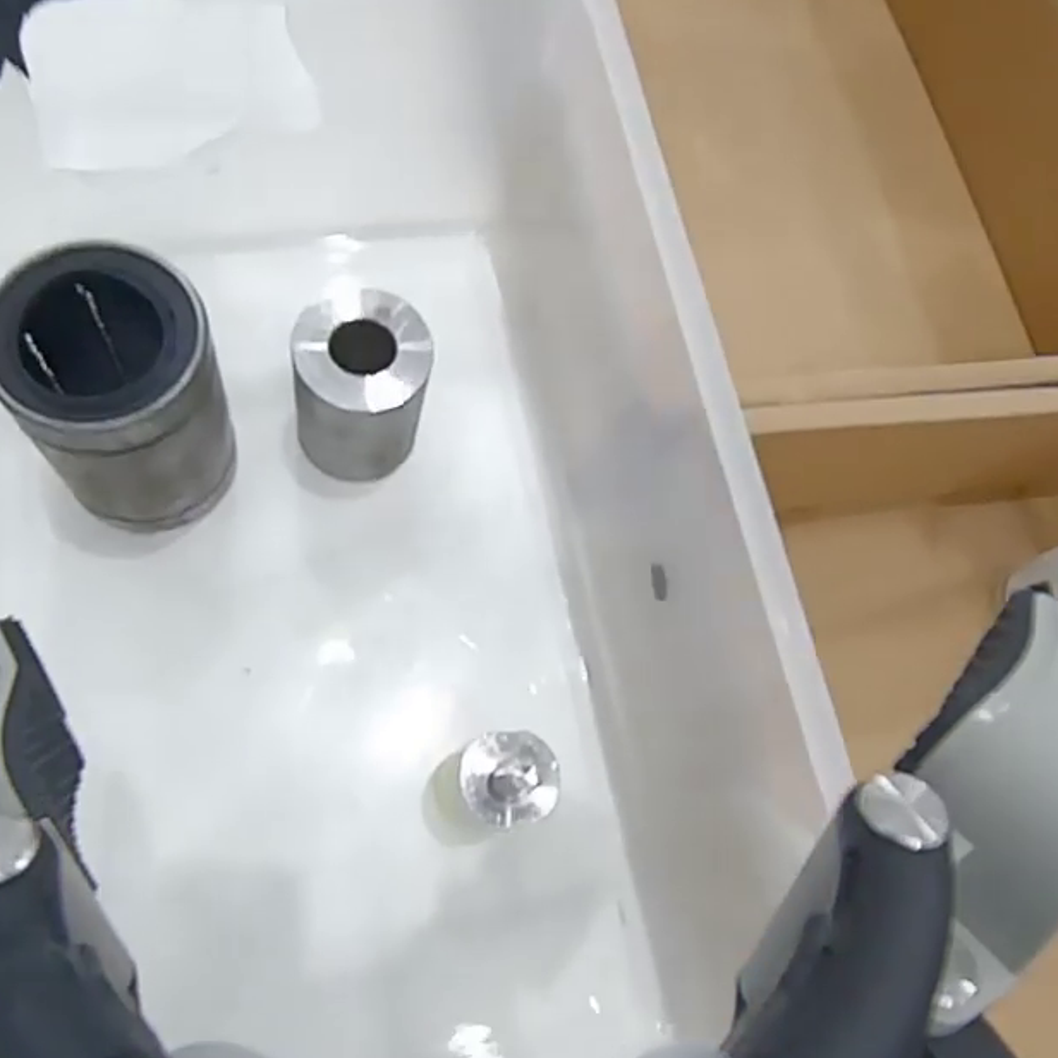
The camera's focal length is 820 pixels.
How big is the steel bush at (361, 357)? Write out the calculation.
Real span ~ 6.0 cm
Endpoints: (347, 481), (369, 289)
Span in pixels = sqrt((369 - 347)**2 + (481 - 289)**2) = 193 px
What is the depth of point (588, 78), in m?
0.211
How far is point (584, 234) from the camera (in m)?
0.227
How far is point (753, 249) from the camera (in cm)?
31.1
